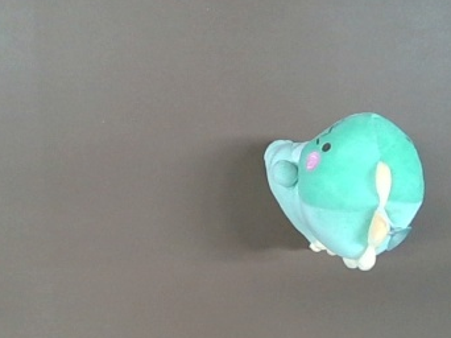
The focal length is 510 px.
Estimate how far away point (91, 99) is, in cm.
56.8
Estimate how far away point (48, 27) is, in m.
0.552
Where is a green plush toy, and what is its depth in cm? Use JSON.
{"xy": [348, 186], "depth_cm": 41.3}
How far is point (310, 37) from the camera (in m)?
0.556
